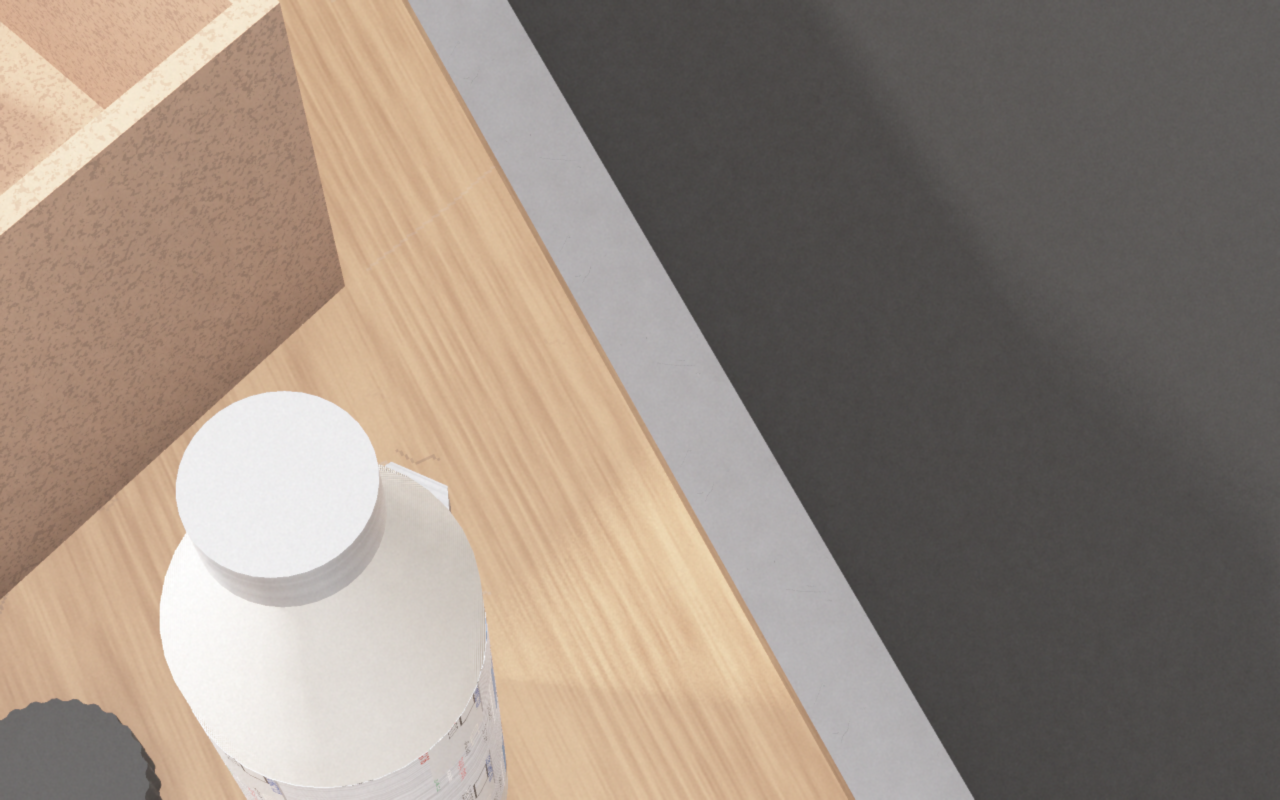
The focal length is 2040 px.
Prompt: If I'm looking through this camera, how far away is the bottle at pixel (327,615)? No need to be exact.
Response: About 32 cm.

Prompt: Compare the point at (1249,71) with the point at (107,34): which one is closer to the camera?
Response: The point at (107,34).

Prompt: Give me the depth of the point at (913,476). No need to be exact.
Response: About 98 cm.

Prompt: distance camera the point at (169,90)
No need to be exact.
Response: About 40 cm.

Prompt: Let me check the distance from the bottle at pixel (327,615) to the point at (913,476). No need to be exact.
Response: About 69 cm.

